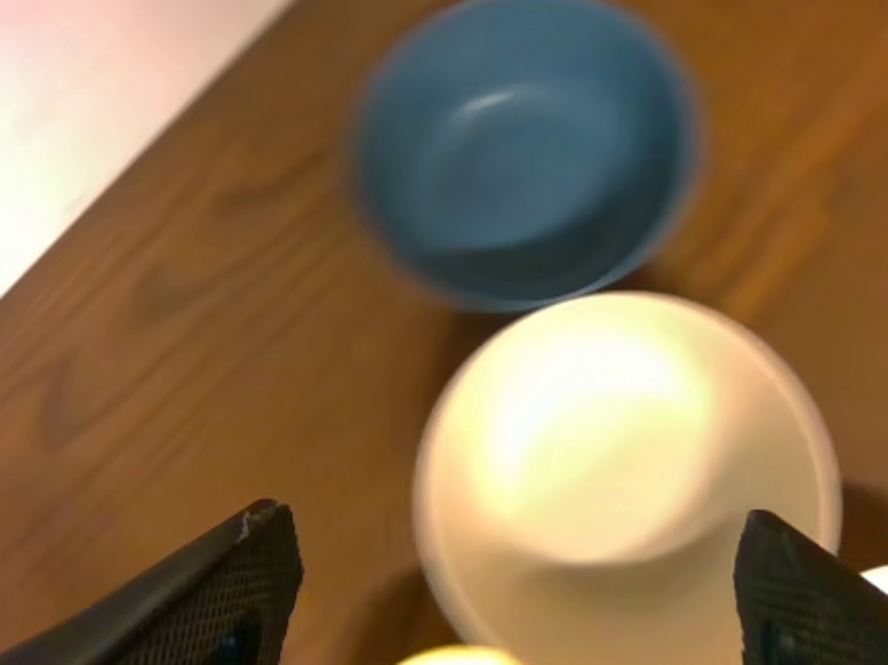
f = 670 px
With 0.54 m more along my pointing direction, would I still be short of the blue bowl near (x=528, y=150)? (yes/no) no
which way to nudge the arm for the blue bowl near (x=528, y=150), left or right right
